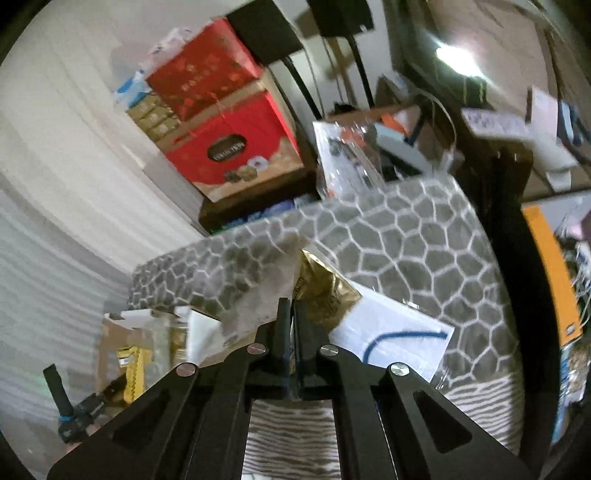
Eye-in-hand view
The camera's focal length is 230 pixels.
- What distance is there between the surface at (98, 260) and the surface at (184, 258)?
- 0.264 m
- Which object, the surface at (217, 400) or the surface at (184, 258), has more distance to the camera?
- the surface at (184, 258)
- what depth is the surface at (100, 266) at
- 0.396 m
